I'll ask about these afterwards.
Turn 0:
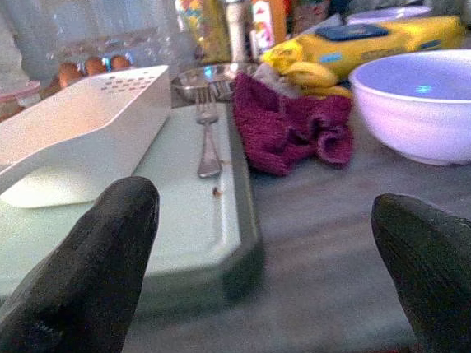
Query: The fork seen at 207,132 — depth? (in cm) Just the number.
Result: 28.0
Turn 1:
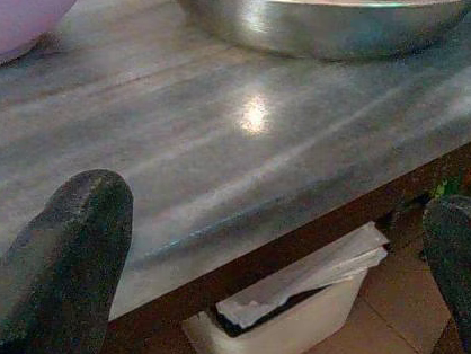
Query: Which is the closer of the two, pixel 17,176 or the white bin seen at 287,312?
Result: pixel 17,176
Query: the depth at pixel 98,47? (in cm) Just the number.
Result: 18.8
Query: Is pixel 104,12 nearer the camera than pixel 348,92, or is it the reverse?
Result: pixel 348,92
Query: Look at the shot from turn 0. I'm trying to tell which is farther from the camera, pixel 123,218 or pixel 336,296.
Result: pixel 336,296
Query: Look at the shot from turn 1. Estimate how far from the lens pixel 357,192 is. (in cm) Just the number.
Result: 14.2
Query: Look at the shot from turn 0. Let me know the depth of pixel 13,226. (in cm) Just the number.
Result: 20.2
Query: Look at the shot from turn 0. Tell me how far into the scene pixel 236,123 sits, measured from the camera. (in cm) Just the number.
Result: 28.9
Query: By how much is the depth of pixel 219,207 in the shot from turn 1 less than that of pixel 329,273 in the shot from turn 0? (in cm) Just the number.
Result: 4.4
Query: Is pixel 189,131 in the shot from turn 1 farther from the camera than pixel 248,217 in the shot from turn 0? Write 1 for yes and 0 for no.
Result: 0
